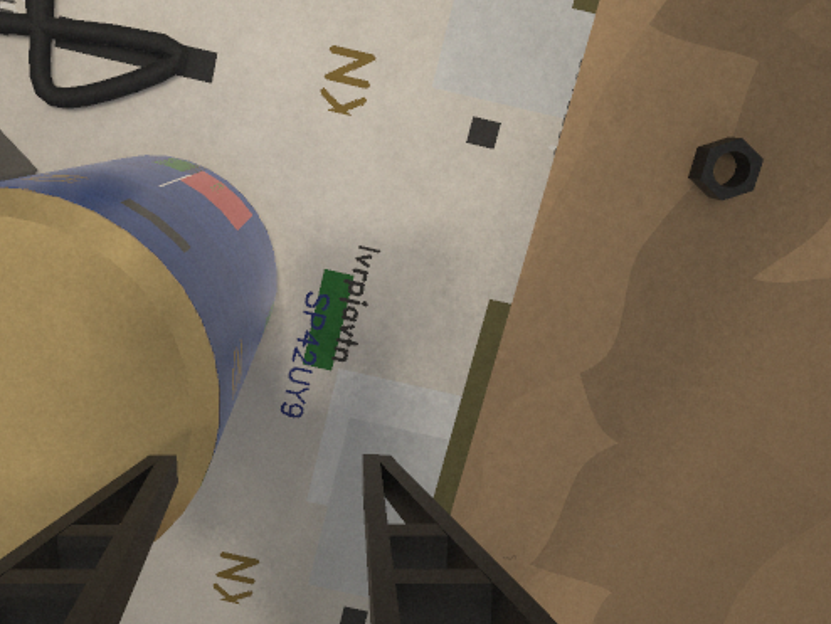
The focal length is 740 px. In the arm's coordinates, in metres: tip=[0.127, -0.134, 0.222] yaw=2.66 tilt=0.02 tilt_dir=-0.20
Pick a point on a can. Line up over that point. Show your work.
Can: pixel (36, 347)
Where the gripper would land: (315, 273)
Error right in the image ≈ -0.042 m
Error up in the image ≈ 0.011 m, after correcting for the viewing angle (in raw pixels, the point is below the landing spot)
Image right, in the arm's axes = (cos(yaw), sin(yaw)) = (cos(2.66), sin(2.66)) = (-0.886, 0.463)
Image up, in the arm's axes = (-sin(yaw), cos(yaw)) = (-0.463, -0.886)
Move = error right · image right + error up · image up = -0.042 · (-0.886, 0.463) + 0.011 · (-0.463, -0.886) = (0.032, -0.029) m
Goal = tip + move = (0.127, -0.134) + (0.032, -0.029) = (0.159, -0.163) m
Distance to move = √(0.032² + (-0.029)²) = 0.043 m
Lined up before the move (within 0.02 m)? 0.043 ≥ 0.02, so no
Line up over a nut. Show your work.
Nut: pixel (741, 175)
Where the gripper would land: (315, 273)
Error right in the image ≈ 0.127 m
Error up in the image ≈ 0.031 m
Image right, in the arm's axes = (cos(yaw), sin(yaw)) = (cos(2.66), sin(2.66)) = (-0.886, 0.463)
Image up, in the arm's axes = (-sin(yaw), cos(yaw)) = (-0.463, -0.886)
Move = error right · image right + error up · image up = 0.127 · (-0.886, 0.463) + 0.031 · (-0.463, -0.886) = (-0.127, 0.031) m
Goal = tip + move = (0.127, -0.134) + (-0.127, 0.031) = (0.000, -0.103) m
Distance to move = √((-0.127)² + 0.031²) = 0.131 m
Lined up before the move (within 0.02 m)? 0.131 ≥ 0.02, so no
